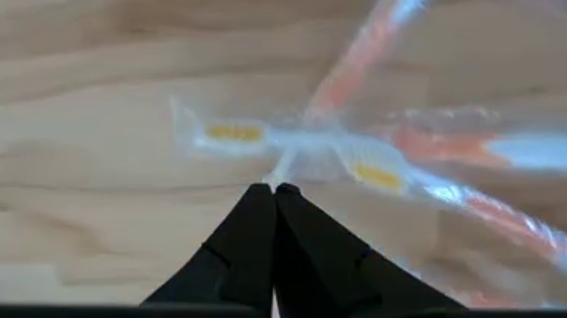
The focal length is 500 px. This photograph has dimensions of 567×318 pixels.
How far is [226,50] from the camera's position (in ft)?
0.634

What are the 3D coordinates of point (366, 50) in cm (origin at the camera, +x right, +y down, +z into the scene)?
(3.1, -4.1, 19.0)

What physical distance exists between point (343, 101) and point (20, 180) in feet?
0.553

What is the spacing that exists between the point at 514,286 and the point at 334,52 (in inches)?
6.29

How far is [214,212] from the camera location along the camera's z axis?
0.250m

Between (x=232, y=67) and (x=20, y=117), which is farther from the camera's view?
(x=20, y=117)

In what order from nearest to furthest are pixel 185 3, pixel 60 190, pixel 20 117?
pixel 185 3 < pixel 20 117 < pixel 60 190

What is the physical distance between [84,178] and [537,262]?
0.224m

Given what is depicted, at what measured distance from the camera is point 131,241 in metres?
0.268

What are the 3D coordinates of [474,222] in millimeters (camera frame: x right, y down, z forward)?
(87, 29, 242)

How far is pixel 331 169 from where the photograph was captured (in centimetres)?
22.7

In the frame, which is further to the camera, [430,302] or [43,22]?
[43,22]

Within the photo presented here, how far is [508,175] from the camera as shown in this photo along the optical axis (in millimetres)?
223

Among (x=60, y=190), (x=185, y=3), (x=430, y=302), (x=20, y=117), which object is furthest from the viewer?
(x=60, y=190)

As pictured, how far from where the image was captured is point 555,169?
218mm

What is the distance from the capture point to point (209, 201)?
0.804ft

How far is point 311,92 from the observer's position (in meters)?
0.203

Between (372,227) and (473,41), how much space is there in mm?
101

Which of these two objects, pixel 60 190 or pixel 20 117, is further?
pixel 60 190

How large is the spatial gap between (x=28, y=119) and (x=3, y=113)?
1.2 centimetres

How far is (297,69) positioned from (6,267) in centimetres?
22.4

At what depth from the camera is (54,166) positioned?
9.37 inches

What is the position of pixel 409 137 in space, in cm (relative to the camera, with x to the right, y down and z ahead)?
(5.2, -0.9, 21.4)
